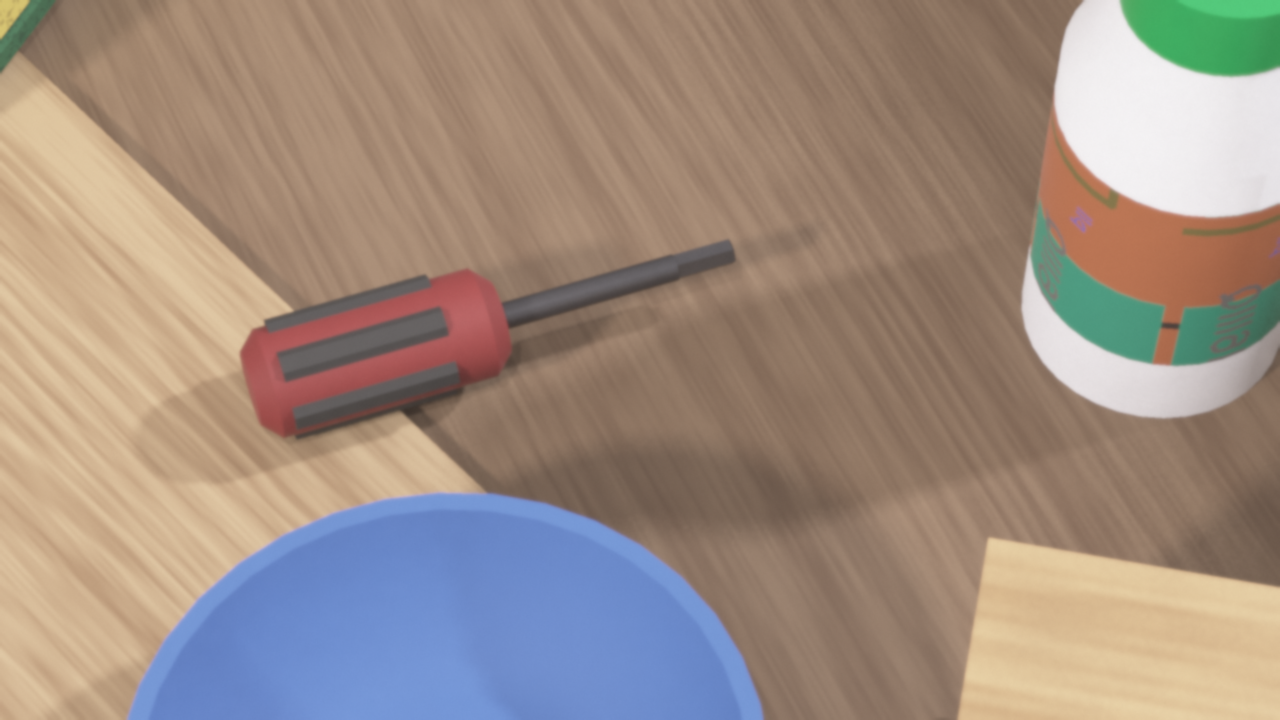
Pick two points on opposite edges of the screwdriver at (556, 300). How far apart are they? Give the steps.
Physical size: about 8.3 cm
Endpoints: (248, 388), (733, 250)
Size in pixels = sqrt((733 - 248)^2 + (388 - 250)^2) = 504 px
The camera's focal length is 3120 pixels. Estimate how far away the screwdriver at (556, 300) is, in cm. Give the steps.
Depth = focal length * physical size / size in pixels = 3120 * 8.3 / 504 = 51.4 cm
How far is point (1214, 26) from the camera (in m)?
0.444
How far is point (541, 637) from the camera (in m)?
0.476
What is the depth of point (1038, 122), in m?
0.549
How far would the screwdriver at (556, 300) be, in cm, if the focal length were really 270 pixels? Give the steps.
Depth = focal length * physical size / size in pixels = 270 * 8.3 / 504 = 4.4 cm
